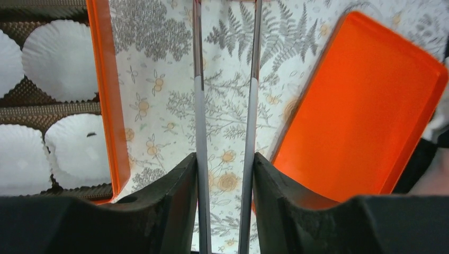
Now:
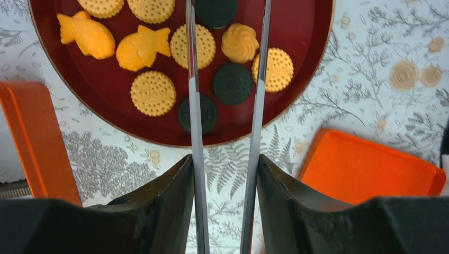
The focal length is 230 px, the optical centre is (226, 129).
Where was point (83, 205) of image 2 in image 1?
[116, 56]
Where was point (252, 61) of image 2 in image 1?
out of view
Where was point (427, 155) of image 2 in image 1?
[433, 58]
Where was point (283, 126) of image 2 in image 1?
[311, 6]
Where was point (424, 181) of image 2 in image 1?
[429, 84]
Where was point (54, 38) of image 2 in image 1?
out of view
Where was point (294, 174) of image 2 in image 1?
[317, 57]
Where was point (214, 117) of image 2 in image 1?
out of view
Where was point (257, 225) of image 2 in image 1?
[280, 104]
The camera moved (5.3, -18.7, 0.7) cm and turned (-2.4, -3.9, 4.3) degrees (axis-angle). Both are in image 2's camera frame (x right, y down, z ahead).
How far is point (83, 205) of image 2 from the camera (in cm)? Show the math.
Same point in image 1: (116, 56)
Lens distortion: small
With the camera's turn undone = (116, 56) rotated by (2.4, 3.9, -4.3) degrees = (128, 55)
Disparity in y = 55 − 205 = -150 px
Pixels from centre = 55 − 129 = -74 px
Depth = (focal length × move down − pixels from centre × move ahead) ÷ disparity = (230 × (-18.7) − (-74) × 0.7) ÷ (-150) = (-4301 − (-51.8)) ÷ (-150) = -4249.2 ÷ (-150) = 28.3 cm
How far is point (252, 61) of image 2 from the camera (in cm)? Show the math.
Same point in image 1: out of view, so can't triangulate
Estimated depth ≈ 26.2 cm
